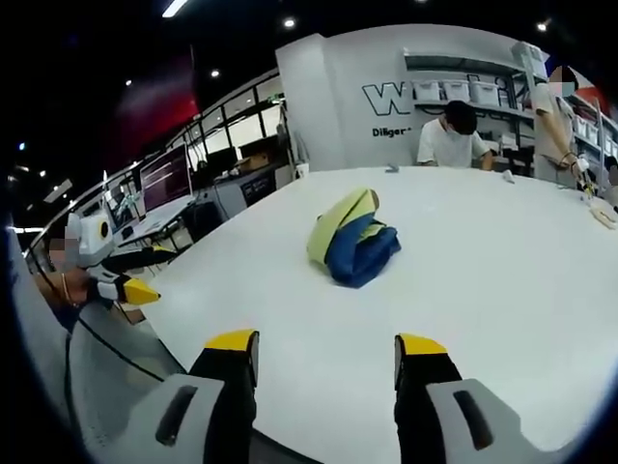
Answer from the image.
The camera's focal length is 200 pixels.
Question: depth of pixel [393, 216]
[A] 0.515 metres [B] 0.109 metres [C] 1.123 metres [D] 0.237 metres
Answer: [A]

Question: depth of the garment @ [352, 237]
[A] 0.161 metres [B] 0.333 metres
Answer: [B]

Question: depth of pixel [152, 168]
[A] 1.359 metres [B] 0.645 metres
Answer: [B]

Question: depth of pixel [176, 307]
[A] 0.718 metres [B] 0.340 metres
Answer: [B]

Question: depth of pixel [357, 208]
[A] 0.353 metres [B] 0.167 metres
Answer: [A]

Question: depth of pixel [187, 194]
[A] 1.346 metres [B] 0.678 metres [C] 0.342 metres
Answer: [B]

